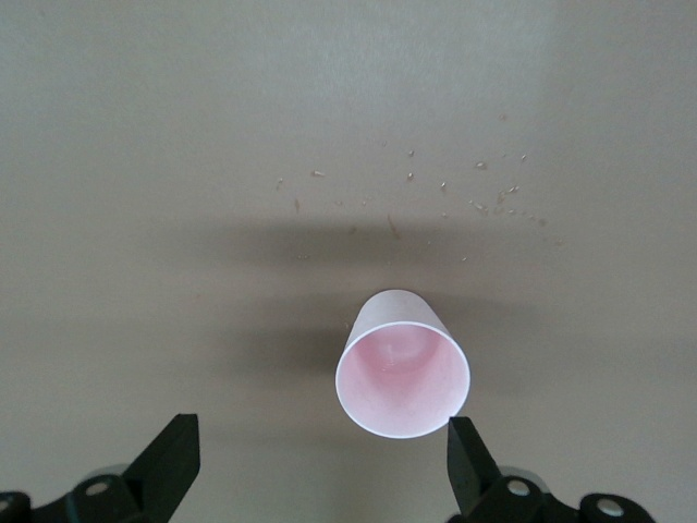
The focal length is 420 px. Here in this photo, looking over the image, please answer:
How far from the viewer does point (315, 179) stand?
0.954ft

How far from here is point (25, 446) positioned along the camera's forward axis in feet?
1.204

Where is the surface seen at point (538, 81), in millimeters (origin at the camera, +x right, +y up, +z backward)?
(119, 118, -267)

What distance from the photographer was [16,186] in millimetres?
300

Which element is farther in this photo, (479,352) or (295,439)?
(295,439)

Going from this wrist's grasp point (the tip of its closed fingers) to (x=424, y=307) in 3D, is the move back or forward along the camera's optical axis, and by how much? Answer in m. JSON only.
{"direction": "forward", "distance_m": 0.117}

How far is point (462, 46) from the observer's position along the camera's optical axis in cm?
26.3

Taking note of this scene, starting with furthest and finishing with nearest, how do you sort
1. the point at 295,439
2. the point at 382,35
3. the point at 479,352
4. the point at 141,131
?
the point at 295,439 > the point at 479,352 > the point at 141,131 > the point at 382,35

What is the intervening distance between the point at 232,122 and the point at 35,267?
0.191 metres

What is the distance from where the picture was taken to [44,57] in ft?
0.900

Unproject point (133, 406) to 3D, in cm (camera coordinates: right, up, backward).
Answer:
(-18.3, -11.8, -35.1)

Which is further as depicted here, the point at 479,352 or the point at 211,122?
the point at 479,352

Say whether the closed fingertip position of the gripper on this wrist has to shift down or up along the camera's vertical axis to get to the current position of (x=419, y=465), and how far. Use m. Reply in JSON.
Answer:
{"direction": "down", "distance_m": 0.107}

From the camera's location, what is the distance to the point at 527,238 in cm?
29.7

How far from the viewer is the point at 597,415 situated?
337mm

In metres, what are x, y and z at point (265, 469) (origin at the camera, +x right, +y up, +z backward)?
(-0.075, -0.176, -0.365)

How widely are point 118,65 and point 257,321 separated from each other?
0.650 feet

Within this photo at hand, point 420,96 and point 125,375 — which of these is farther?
point 125,375

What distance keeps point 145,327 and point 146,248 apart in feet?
0.211

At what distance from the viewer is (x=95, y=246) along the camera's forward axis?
31.1 cm

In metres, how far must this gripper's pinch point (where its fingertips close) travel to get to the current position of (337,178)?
0.176

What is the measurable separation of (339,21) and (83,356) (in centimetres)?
31.8

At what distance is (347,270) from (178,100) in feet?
0.534

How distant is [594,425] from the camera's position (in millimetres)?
339

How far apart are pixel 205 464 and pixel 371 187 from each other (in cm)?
27.7

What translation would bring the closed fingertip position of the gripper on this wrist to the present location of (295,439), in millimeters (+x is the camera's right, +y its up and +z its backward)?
(-37, -84, -190)

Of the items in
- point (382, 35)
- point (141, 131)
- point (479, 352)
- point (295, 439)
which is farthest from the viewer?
point (295, 439)
